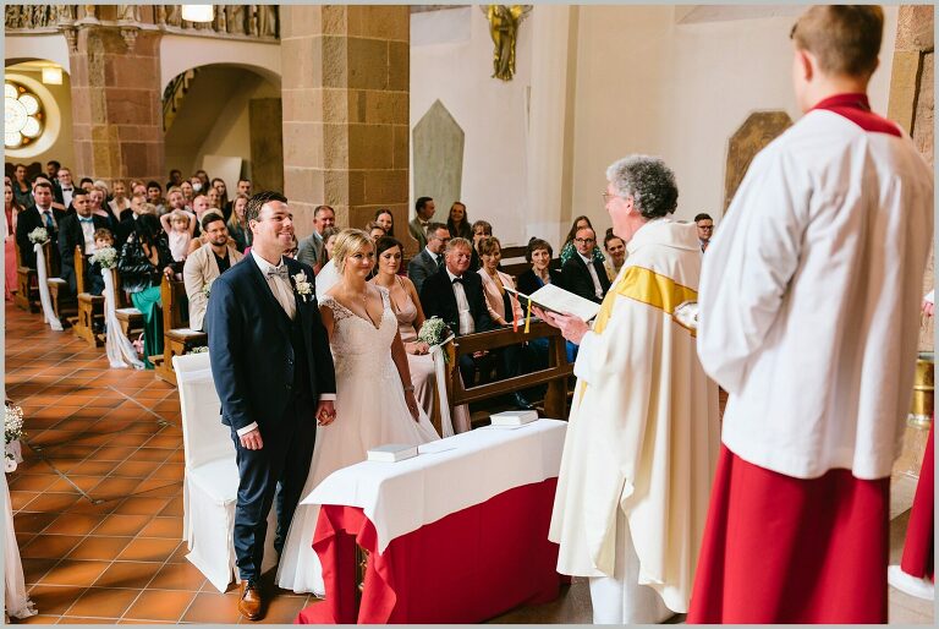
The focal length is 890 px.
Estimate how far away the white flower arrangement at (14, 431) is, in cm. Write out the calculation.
Endpoints: (13, 401), (13, 458)
Actual span ≈ 24.7 cm
Span in pixels = 458 - 401 = 57 px
Depth = focal length * actual span / span in pixels = 890 * 24.7 / 57 = 385.7 cm
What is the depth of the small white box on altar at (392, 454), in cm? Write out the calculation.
Endpoints: (367, 453), (418, 453)
Actual span ≈ 18.9 cm
Span in pixels = 418 - 367 = 51 px
Depth = focal length * actual span / span in pixels = 890 * 18.9 / 51 = 329.8 cm
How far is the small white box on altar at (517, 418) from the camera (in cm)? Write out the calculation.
Endpoints: (490, 420), (539, 418)
Actual span ≈ 20.5 cm
Span in pixels = sqrt((539 - 490)^2 + (420 - 418)^2) = 49 px
Depth = focal length * actual span / span in pixels = 890 * 20.5 / 49 = 372.3 cm
